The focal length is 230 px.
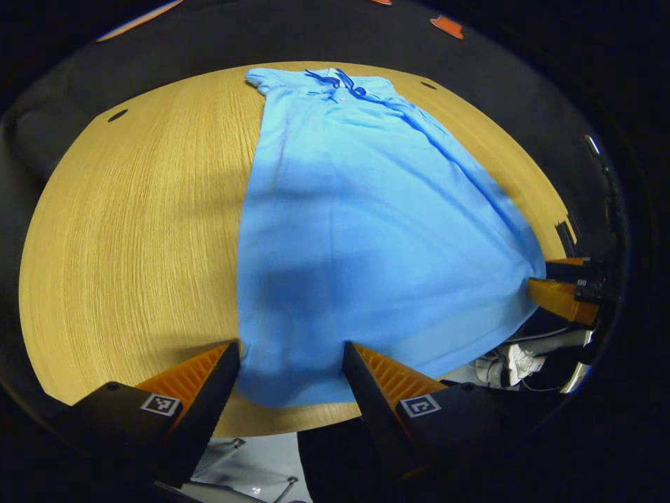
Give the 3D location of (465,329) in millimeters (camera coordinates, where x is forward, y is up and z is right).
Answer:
(166, -76, 123)

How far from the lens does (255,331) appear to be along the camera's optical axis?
138 mm

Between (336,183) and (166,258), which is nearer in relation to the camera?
(166,258)

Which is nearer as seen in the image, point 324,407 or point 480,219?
point 324,407

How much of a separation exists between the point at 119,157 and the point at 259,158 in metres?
0.239

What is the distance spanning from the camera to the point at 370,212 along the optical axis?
0.193 meters

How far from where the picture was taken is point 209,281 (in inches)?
5.91

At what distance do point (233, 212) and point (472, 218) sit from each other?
248 millimetres

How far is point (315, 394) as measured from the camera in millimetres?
129

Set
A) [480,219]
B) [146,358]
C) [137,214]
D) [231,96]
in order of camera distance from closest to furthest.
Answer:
[146,358] → [137,214] → [480,219] → [231,96]

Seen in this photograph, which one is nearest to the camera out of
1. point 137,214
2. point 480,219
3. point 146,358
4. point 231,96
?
point 146,358

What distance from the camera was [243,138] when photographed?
0.719ft

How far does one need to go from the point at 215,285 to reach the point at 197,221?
6.9cm

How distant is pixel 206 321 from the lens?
0.138 m

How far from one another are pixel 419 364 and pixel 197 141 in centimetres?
35.6

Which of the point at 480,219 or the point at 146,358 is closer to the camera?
the point at 146,358

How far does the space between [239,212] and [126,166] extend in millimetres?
209

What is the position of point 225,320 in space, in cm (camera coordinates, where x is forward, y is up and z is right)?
(14.2, -5.8, -7.9)

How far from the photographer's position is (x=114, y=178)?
0.167 metres

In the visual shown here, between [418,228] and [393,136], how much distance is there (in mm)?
157

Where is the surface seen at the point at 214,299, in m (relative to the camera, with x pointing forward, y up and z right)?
(0.146, -0.041, -0.089)

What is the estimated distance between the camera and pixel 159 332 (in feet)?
0.408

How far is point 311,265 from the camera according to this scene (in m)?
0.163
